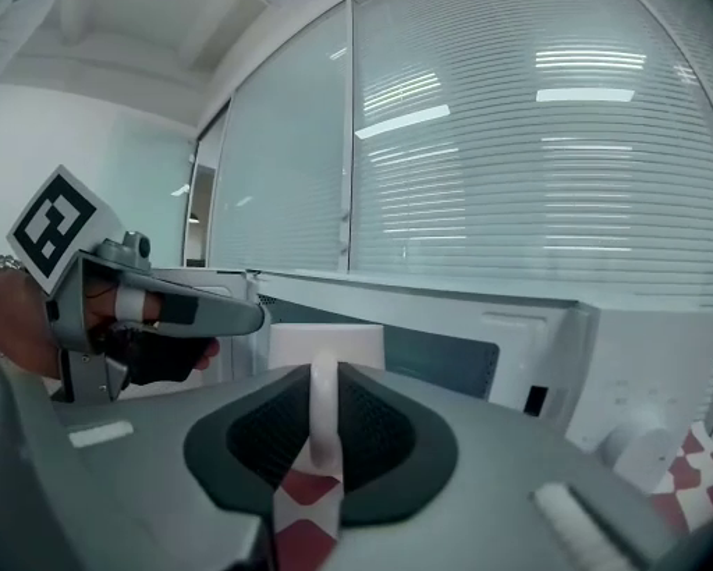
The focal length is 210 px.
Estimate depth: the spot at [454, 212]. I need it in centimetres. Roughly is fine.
46 centimetres
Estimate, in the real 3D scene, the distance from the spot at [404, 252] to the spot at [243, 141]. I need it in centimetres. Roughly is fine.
127 centimetres
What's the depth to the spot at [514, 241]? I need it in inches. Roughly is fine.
16 inches
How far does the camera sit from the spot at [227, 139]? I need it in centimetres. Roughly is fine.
120 centimetres
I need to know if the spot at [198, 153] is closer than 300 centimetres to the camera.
yes
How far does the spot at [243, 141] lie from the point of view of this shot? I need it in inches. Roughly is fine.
41 inches
